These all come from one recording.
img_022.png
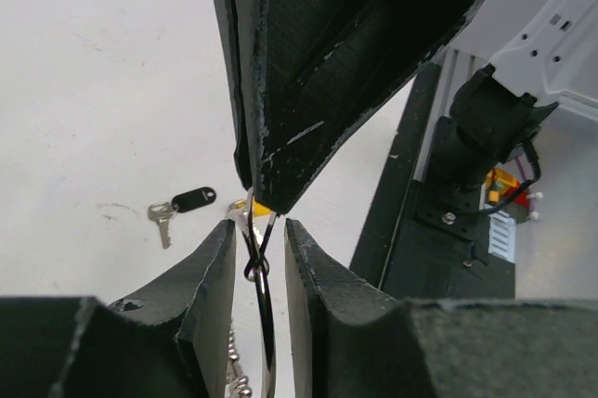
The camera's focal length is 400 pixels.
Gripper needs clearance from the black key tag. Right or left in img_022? right
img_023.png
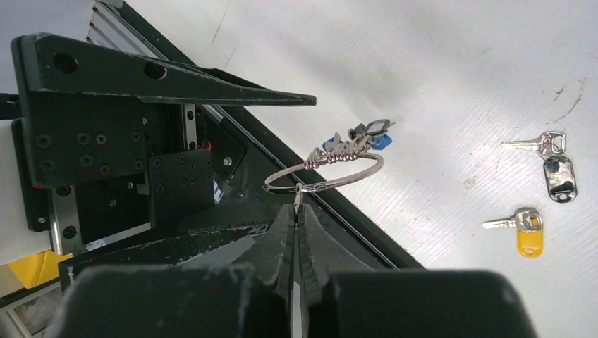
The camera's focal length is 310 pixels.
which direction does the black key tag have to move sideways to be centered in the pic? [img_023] left
